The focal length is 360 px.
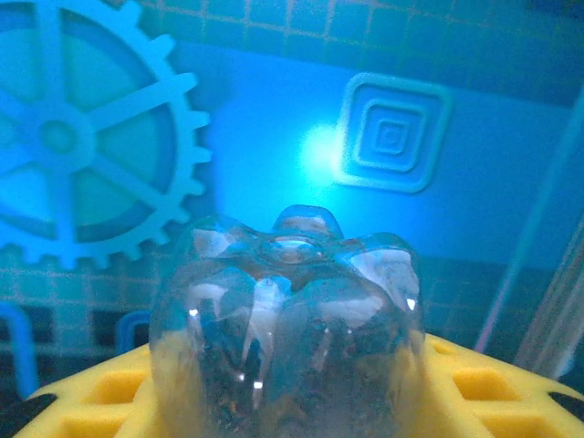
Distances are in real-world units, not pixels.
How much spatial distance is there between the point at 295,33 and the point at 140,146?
0.186 m

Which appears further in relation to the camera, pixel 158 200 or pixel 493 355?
pixel 493 355

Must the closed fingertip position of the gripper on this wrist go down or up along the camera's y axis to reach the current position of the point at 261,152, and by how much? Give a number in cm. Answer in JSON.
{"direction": "up", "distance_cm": 10.7}

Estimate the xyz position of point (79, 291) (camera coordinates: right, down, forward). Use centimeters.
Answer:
(-24.4, 7.9, 40.4)

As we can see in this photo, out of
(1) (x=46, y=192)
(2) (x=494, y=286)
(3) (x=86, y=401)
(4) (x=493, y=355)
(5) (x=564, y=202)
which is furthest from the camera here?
(4) (x=493, y=355)

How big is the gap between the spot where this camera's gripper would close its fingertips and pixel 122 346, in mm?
420

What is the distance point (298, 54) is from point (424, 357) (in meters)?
0.323

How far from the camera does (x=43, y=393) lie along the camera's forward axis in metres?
0.064

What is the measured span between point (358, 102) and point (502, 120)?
6.24 inches

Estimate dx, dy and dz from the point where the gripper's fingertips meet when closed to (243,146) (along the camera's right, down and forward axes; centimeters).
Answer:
(-5.3, -11.2, 27.2)

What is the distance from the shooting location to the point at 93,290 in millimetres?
405

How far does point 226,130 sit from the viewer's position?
35.7cm

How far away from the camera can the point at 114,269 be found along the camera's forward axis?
15.71 inches

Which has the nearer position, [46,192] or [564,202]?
[46,192]

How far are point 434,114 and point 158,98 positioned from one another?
27.7 cm

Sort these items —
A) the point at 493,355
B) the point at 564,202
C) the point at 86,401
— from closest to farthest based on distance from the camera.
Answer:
the point at 86,401 → the point at 564,202 → the point at 493,355

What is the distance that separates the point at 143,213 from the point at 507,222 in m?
0.417

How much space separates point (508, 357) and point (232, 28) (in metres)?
0.548

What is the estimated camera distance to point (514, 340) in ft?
1.617

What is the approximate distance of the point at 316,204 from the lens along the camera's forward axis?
0.395 m

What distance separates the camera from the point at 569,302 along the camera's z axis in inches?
17.45

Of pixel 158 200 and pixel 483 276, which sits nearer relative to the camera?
pixel 158 200

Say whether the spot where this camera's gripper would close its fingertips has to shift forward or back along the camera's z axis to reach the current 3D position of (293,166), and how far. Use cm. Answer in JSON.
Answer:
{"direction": "forward", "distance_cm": 28.4}

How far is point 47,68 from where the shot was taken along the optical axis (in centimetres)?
32.2

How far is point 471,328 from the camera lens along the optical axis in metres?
0.479

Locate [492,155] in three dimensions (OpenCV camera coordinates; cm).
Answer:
(21.9, -7.4, 39.0)

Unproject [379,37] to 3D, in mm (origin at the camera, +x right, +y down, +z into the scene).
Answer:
(81, -176, 337)
